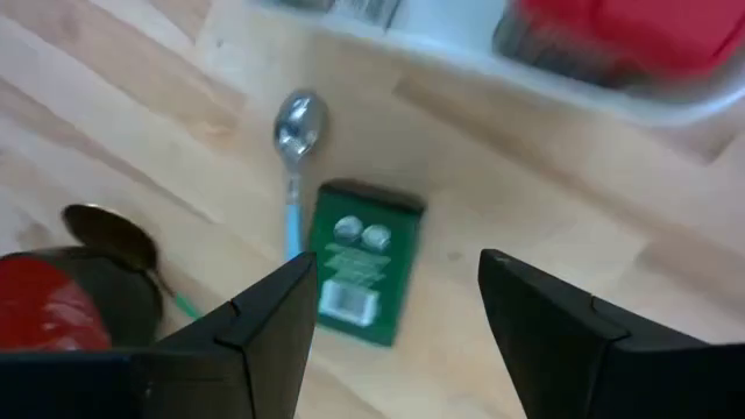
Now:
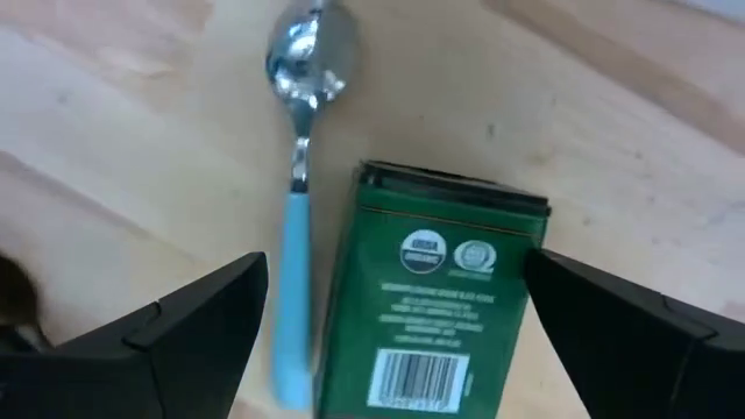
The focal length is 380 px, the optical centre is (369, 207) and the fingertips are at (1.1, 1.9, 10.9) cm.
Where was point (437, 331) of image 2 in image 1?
[357, 275]
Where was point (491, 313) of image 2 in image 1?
[389, 268]
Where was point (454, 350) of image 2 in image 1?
[368, 288]
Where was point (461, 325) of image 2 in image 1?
[372, 273]
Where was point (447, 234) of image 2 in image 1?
[362, 220]
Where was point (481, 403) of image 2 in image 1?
[384, 322]
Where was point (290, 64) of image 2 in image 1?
[288, 129]
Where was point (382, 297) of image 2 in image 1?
[325, 253]
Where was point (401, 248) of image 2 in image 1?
[336, 230]
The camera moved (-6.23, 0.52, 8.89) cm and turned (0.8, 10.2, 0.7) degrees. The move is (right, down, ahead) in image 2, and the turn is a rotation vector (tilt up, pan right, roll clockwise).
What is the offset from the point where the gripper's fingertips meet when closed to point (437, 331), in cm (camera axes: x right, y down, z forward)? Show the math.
Match in image 1: (357, 275)
Lens distortion: small
Corrected for the turn = (357, 275) rotated by (-0.8, -10.2, -0.7) degrees = (289, 283)
Shift in x = 289 - 437 = -148 px
Pixels from centre = 289 - 369 = -80 px
Depth = (focal length × move right - pixels from centre × move ahead) / shift = (380 × (-6.23) - (-80) × 8.89) / (-148) = (-2367.4 - (-711.2)) / (-148) = -1656.2 / (-148) = 11.2 cm
Right of the camera = (x - centre x) × depth / focal length = (437 - 369) × 11.2 / 380 = 2.0 cm
Down from the camera = (y - centre y) × depth / focal length = (331 - 207) × 11.2 / 380 = 3.7 cm
From the fingertips = (right, down, depth) - fingertips = (2.0, 3.7, 11.2) - (1.1, 1.9, 10.9) = (0.9, 1.8, 0.3) cm
Would closing now pinch that exact spot? no
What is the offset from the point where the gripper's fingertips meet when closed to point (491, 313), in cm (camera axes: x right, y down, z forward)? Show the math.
Match in image 1: (389, 268)
Lens distortion: small
Corrected for the turn = (389, 268) rotated by (-0.8, -10.2, -0.7) degrees = (322, 274)
Shift in x = 322 - 491 = -169 px
Pixels from centre = 322 - 369 = -47 px
Depth = (focal length × move right - pixels from centre × move ahead) / shift = (380 × (-6.23) - (-47) × 8.89) / (-169) = (-2367.4 - (-417.83)) / (-169) = -1949.57 / (-169) = 11.5 cm
Right of the camera = (x - centre x) × depth / focal length = (491 - 369) × 11.5 / 380 = 3.7 cm
Down from the camera = (y - centre y) × depth / focal length = (313 - 207) × 11.5 / 380 = 3.2 cm
From the fingertips = (right, down, depth) - fingertips = (3.7, 3.2, 11.5) - (1.1, 1.9, 10.9) = (2.6, 1.3, 0.6) cm
Would closing now pinch that exact spot? maybe
